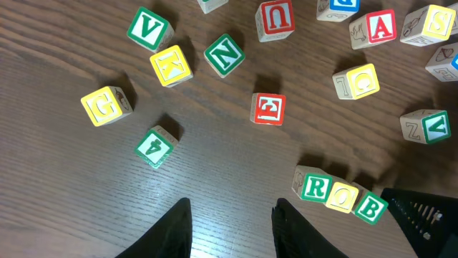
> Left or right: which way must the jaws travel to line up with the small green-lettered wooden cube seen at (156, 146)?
Pretty sure it's left.
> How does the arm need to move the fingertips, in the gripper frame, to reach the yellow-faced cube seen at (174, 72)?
The yellow-faced cube seen at (174, 72) is 0.05 m to the left, 0.02 m up and 0.15 m forward.
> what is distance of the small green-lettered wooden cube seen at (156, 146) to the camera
That's 0.23 m.
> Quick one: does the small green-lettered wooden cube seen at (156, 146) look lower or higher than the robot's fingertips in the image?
In the image, the small green-lettered wooden cube seen at (156, 146) appears higher than the robot's fingertips.
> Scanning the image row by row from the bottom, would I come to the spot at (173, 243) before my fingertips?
Yes.
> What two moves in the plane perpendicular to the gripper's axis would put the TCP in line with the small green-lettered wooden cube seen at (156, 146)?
The alignment correction needed for the small green-lettered wooden cube seen at (156, 146) in the gripper's own frame is 0.07 m to the left and 0.04 m down.
